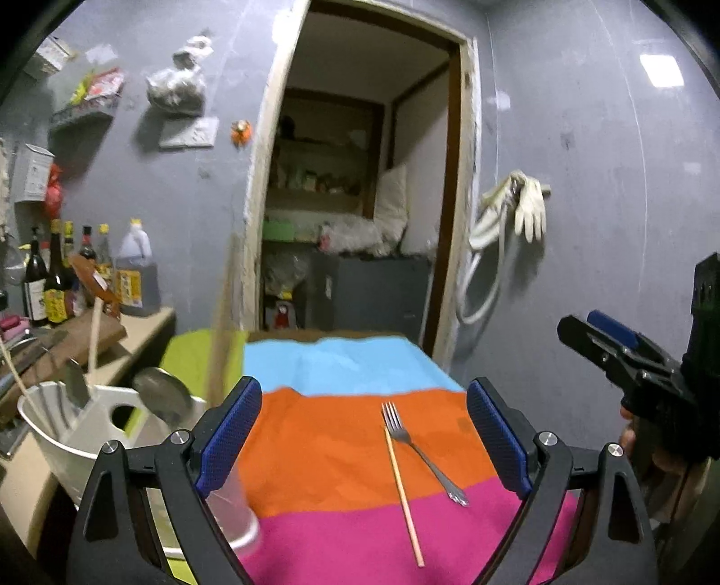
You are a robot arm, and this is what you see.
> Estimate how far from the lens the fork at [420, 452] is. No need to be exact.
289 mm
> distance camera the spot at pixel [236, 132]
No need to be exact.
591 mm
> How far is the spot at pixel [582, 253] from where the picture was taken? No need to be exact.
592 mm
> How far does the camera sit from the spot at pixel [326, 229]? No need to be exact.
1964 mm
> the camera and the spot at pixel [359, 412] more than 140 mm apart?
Yes
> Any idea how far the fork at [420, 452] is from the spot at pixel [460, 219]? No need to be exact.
858 mm
